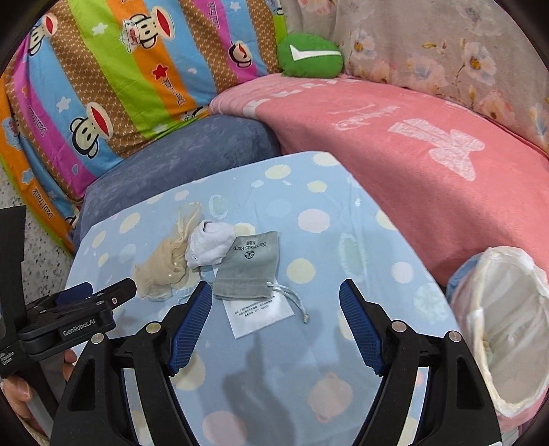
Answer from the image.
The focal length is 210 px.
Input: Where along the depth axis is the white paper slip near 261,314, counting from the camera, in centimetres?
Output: 22.0 centimetres
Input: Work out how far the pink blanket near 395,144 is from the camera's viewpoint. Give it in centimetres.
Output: 33.7 centimetres
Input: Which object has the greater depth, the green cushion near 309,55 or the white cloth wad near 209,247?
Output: the green cushion
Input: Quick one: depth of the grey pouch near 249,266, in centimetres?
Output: 25.6 centimetres
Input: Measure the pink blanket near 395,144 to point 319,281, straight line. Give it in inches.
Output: 11.9 inches
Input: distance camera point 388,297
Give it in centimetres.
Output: 20.6 centimetres
